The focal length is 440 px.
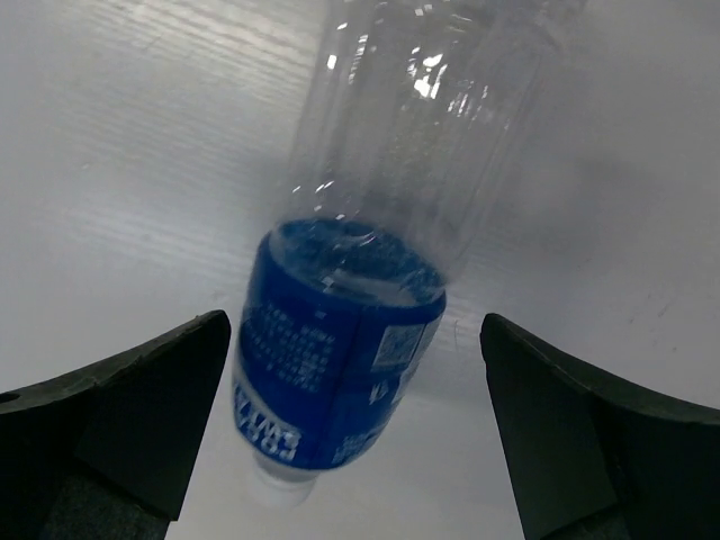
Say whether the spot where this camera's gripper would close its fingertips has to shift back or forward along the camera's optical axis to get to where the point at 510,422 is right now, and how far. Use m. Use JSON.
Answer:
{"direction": "back", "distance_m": 0.030}

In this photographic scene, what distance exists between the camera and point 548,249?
18.1cm

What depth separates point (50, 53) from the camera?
151 millimetres

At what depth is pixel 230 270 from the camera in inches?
7.26

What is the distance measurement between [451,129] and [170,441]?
134 mm

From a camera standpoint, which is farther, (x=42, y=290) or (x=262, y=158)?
(x=42, y=290)

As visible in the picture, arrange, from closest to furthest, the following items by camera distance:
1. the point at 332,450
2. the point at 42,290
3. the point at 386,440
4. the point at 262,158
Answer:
the point at 332,450 → the point at 262,158 → the point at 42,290 → the point at 386,440

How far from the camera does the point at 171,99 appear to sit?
0.157m

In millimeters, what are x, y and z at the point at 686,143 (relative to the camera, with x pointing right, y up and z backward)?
(119, 46, -163)

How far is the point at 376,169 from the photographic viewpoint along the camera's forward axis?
16.7 centimetres

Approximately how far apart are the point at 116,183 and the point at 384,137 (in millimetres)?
105

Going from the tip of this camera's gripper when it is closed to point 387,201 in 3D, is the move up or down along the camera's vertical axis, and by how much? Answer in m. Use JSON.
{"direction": "up", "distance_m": 0.044}

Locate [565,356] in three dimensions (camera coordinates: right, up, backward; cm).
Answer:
(4.6, -2.1, -10.3)

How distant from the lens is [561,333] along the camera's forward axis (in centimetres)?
19.8

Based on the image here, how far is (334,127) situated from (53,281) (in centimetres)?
13.8

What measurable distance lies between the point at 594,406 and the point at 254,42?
0.147m

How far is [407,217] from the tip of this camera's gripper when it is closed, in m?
0.051

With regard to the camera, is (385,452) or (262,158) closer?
(262,158)

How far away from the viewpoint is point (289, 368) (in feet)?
0.432

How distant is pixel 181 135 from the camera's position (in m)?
0.162

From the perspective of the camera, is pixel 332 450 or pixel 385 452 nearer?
pixel 332 450

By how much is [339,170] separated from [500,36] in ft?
0.237

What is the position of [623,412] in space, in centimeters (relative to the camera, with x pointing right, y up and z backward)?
(3.9, -2.3, -6.8)

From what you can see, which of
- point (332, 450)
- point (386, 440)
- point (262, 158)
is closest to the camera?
point (332, 450)

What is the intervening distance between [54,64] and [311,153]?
0.093 meters

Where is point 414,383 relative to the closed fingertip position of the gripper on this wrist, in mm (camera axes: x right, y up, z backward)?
(27, -36, -60)

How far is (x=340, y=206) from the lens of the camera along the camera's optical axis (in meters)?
0.173
